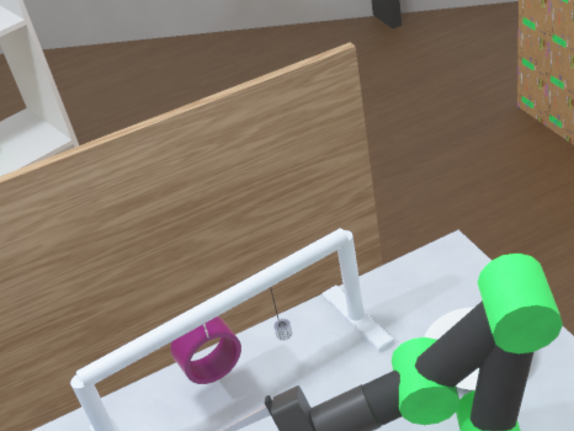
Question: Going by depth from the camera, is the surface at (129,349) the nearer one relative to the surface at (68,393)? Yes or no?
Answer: yes

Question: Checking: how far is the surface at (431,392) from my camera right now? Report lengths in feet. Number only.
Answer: 3.3

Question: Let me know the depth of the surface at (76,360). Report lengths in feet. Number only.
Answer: 5.7

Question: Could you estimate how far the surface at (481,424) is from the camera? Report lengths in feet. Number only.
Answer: 3.3

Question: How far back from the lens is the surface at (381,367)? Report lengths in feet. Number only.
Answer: 4.3

